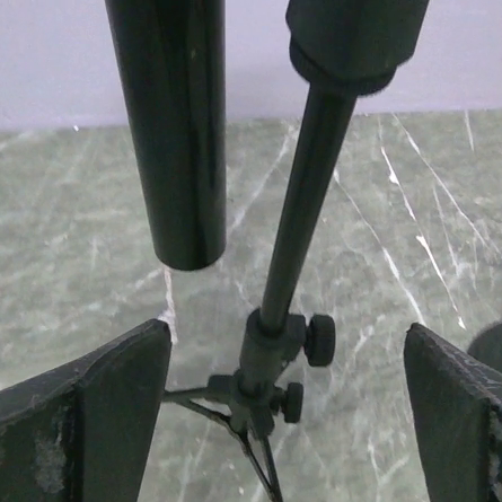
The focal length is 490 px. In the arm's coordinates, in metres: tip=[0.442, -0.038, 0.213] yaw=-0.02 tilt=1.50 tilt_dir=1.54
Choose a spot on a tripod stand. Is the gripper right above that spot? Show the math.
Tripod stand: at (354, 35)
Spot straight below the gripper: (254, 437)
Gap right in the picture ≈ -0.001 m
Gap up in the picture ≈ 0.005 m
Picture right, in the arm's axes = (cos(yaw), sin(yaw)) = (cos(-0.02), sin(-0.02)) = (1.000, -0.020)
Picture up, in the arm's axes = (-sin(yaw), cos(yaw)) = (0.020, 1.000)
Move = gap right × picture right + gap up × picture up = -0.001 × (1.000, -0.020) + 0.005 × (0.020, 1.000) = (-0.001, 0.005) m
Target = tip + move = (0.442, -0.038) + (-0.001, 0.005) = (0.441, -0.033) m
Distance to move = √((-0.001)² + 0.005²) = 0.005 m
Lined up (within 0.02 m)? 0.005 < 0.02, so yes
